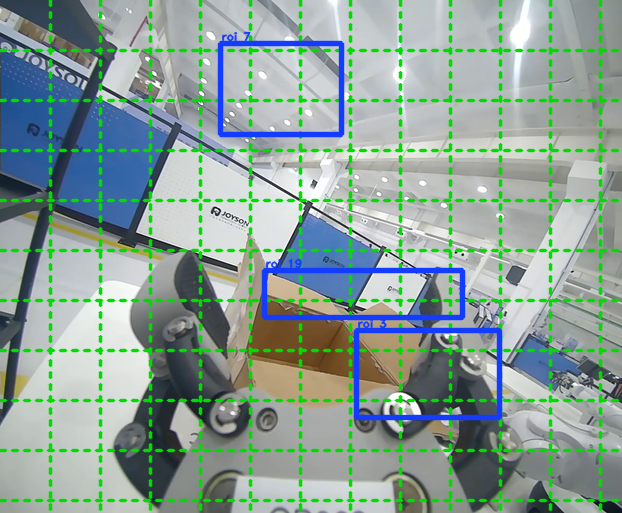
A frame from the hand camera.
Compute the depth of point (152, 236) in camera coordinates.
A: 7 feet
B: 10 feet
A
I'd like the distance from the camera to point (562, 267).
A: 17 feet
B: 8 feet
A
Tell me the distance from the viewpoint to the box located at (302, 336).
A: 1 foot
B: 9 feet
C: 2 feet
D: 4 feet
C
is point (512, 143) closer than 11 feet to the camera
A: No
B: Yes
A
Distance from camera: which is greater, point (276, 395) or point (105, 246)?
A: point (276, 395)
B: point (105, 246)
B
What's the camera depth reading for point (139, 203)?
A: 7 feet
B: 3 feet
A
